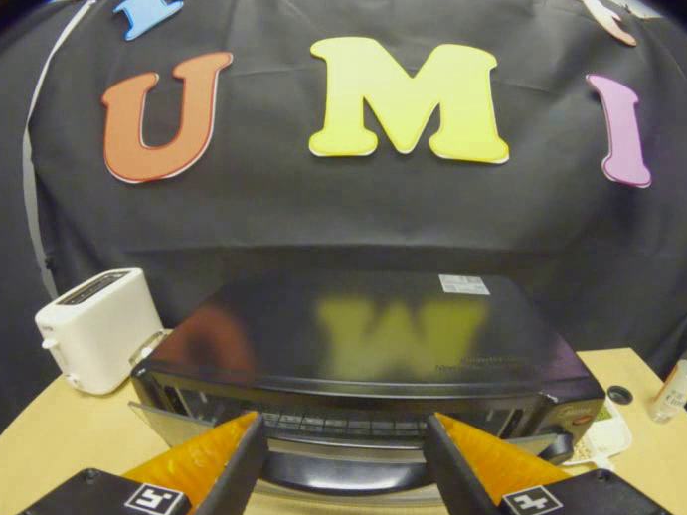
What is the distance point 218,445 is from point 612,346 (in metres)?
0.93

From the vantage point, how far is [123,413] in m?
0.34

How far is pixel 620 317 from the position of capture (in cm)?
57.0

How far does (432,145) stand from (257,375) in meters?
0.53

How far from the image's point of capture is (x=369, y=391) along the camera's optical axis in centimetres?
16.4

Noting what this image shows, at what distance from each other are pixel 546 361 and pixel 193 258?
61.4 cm

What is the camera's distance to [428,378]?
174 millimetres

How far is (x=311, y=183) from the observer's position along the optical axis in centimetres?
56.7

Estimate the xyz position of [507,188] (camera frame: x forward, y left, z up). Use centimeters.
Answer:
(54.3, -30.9, 16.1)

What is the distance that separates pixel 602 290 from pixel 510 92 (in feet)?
1.78

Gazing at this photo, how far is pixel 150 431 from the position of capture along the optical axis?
12.16 inches

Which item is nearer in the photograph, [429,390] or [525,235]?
[429,390]

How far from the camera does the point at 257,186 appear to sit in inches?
22.41

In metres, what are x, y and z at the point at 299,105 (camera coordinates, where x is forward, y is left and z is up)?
(0.533, 0.082, 0.330)

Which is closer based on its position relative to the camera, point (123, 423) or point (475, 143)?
point (123, 423)

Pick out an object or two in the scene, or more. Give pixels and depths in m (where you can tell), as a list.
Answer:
- black glossy toaster oven (362,343): 0.220 m
- small clear bottle (685,373)
- light wooden worktop (33,442)

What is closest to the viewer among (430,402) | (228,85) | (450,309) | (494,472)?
(494,472)

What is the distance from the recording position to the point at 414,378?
17.5 centimetres
